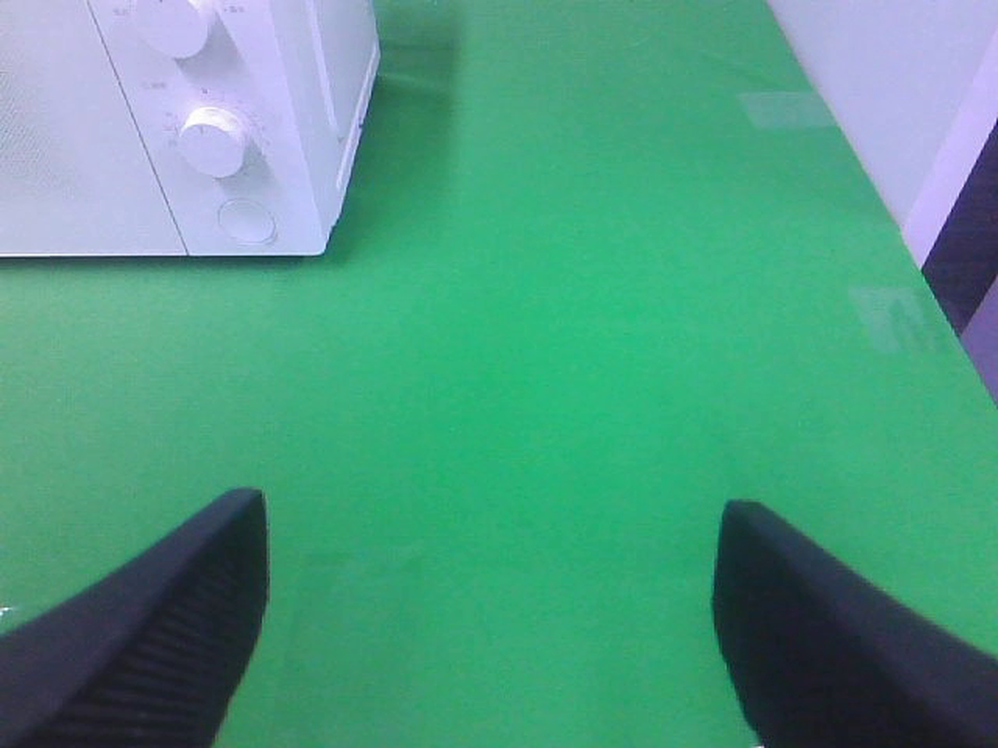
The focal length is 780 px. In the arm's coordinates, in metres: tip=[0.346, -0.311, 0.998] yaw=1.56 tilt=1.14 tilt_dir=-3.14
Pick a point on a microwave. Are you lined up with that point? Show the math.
Microwave: at (189, 123)
Spot straight below the gripper: below the picture
Error right in the picture ~ -0.168 m
Error up in the picture ~ 0.333 m
Picture right, in the arm's axes = (cos(yaw), sin(yaw)) = (cos(1.56), sin(1.56)) = (0.011, 1.000)
Picture up, in the arm's axes = (-sin(yaw), cos(yaw)) = (-1.000, 0.011)
Move = error right * picture right + error up * picture up = -0.168 * (0.011, 1.000) + 0.333 * (-1.000, 0.011) = (-0.335, -0.164) m
Target = tip + move = (0.346, -0.311) + (-0.335, -0.164) = (0.011, -0.475) m
Length of the move = sqrt((-0.335)**2 + (-0.164)**2) = 0.373 m
Lined up (within 0.02 m)? 0.373 >= 0.02, so no
